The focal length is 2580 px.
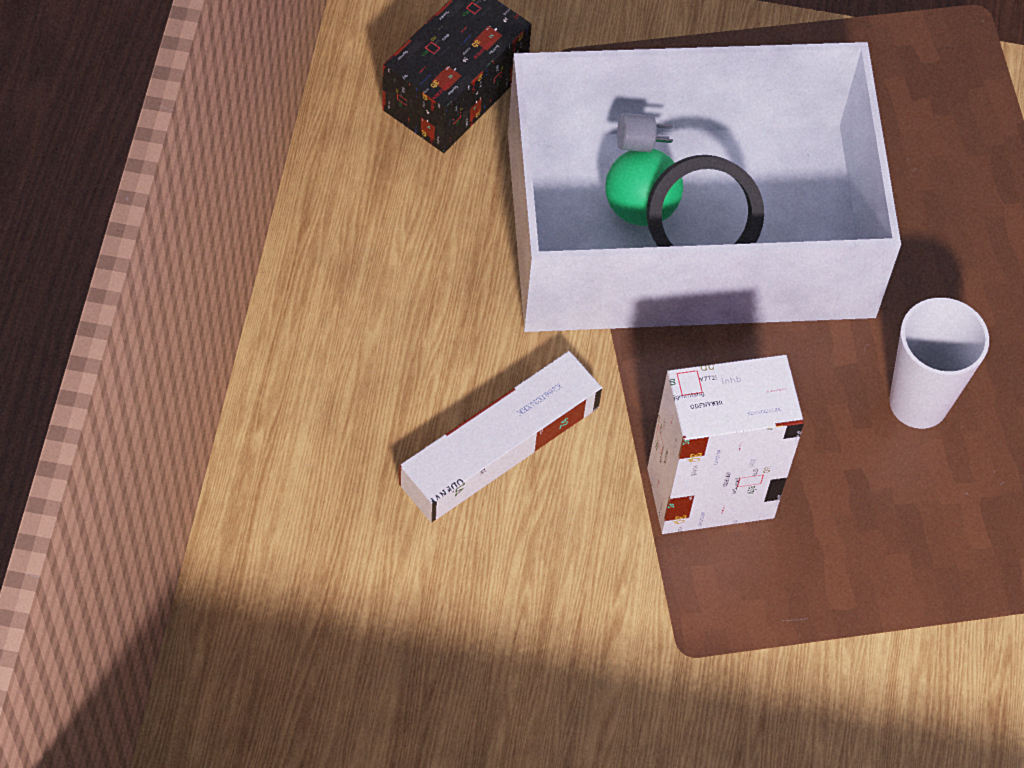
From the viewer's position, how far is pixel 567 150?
2257 mm

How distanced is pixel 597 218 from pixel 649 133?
3.89 inches

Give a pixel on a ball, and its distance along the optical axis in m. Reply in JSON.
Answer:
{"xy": [638, 184], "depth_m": 2.171}

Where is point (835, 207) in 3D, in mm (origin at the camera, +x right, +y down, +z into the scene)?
(281, -153, 2242)

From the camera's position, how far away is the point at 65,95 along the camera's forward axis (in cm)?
313.7

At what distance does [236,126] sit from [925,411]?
610 millimetres

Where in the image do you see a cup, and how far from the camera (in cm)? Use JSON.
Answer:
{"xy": [939, 348], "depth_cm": 212.6}

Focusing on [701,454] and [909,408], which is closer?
[701,454]

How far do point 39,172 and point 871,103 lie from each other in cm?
127.0

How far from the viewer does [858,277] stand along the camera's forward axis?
2131 mm

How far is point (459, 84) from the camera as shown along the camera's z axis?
2203 mm

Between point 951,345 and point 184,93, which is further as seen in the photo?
point 951,345

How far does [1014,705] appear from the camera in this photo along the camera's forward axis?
2033 mm

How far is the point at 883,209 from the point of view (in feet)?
6.956

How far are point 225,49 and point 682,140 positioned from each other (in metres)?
0.551

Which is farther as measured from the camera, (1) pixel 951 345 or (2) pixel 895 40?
(2) pixel 895 40

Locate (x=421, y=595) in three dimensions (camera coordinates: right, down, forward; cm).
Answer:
(-7.2, 16.8, 205.4)

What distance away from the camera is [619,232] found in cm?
221.9

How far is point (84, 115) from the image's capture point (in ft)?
10.252
